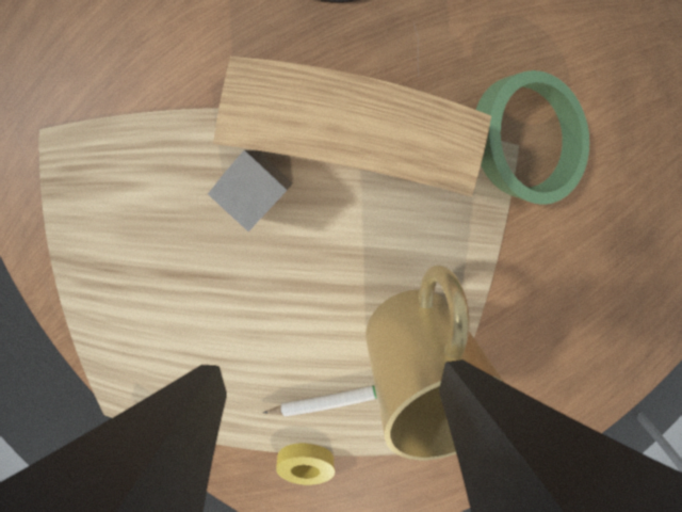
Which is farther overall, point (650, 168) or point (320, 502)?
point (320, 502)

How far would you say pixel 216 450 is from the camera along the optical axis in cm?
28.9

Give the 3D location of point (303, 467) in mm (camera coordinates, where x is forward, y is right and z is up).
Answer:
(293, -43, -239)

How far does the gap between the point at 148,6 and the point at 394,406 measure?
0.307 metres

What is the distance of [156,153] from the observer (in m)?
0.182

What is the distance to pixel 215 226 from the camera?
0.202m

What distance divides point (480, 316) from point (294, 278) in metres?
0.153

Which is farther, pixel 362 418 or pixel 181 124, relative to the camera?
pixel 362 418

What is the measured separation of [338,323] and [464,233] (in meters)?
0.115

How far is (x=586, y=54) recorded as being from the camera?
16.3 centimetres

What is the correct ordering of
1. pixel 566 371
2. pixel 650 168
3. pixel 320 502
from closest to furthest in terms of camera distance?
1. pixel 650 168
2. pixel 566 371
3. pixel 320 502

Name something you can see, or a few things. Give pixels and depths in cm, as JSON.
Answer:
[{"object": "block", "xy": [351, 123], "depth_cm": 13.5}, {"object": "mug", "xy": [419, 362], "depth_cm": 15.3}, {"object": "marker", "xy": [324, 402], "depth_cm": 24.7}, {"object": "cube", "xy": [249, 188], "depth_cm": 16.3}]

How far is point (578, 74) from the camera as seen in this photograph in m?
0.170

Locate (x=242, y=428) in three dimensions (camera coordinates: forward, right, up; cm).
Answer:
(27.1, -10.0, -17.5)

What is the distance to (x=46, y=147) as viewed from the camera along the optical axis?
16.8 centimetres

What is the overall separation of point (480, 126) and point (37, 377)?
2.306 m

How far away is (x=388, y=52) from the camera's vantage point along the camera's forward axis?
16.9 centimetres

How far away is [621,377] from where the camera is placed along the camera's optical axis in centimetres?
29.7
